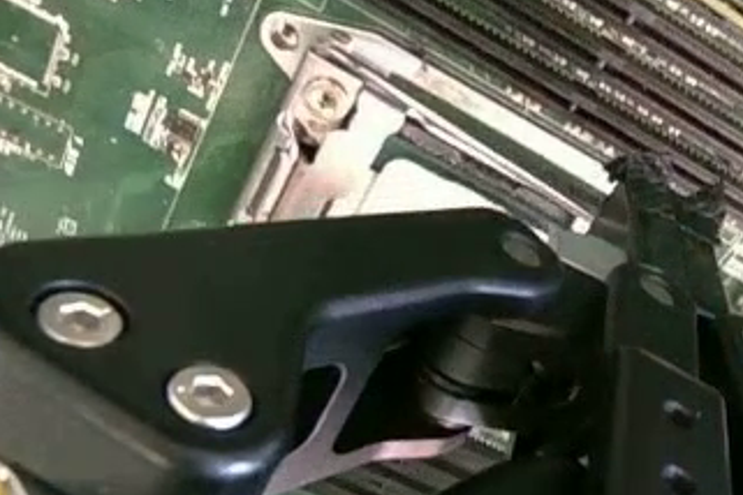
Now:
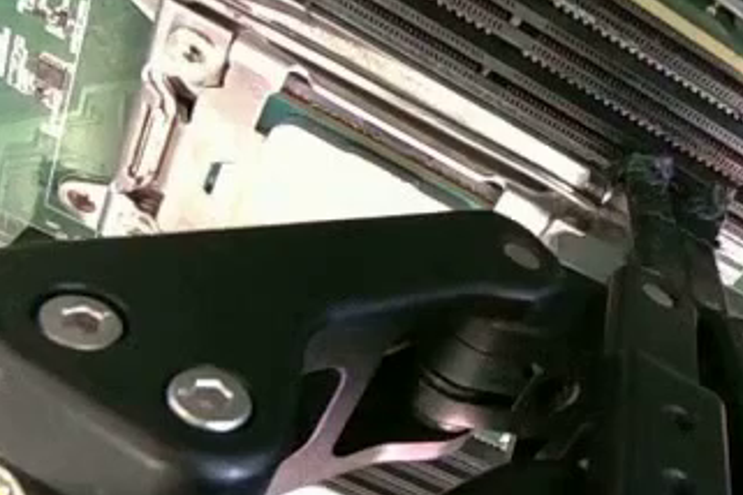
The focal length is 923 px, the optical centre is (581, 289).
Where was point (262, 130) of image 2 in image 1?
[375, 168]
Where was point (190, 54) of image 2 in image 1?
[323, 101]
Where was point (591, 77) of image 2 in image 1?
[656, 110]
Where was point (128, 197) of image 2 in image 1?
hidden
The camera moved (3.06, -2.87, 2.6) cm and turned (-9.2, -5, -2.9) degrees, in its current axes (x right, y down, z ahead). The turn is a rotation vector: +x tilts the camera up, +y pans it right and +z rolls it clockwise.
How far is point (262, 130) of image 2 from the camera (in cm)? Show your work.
In image 1: (375, 168)
Lens distortion: small
Corrected for the turn = (375, 168) rotated by (9.2, 5, 2.9) degrees = (463, 7)
Shift in x = 463 - 262 = 201 px
Pixels from centre = 463 - 581 = -118 px
Depth = (focal length × move right - pixels from centre × move ahead) / shift = (923 × 3.06 - (-118) × 2.6) / 201 = (2824.38 - (-306.8)) / 201 = 3131.18 / 201 = 15.6 cm
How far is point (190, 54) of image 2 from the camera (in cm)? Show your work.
In image 1: (323, 101)
Lens distortion: small
Corrected for the turn = (323, 101) rotated by (9.2, 5, 2.9) degrees = (412, -66)
Shift in x = 412 - 190 = 222 px
Pixels from centre = 412 - 581 = -169 px
Depth = (focal length × move right - pixels from centre × move ahead) / shift = (923 × 3.06 - (-169) × 2.6) / 222 = (2824.38 - (-439.4)) / 222 = 3263.78 / 222 = 14.7 cm
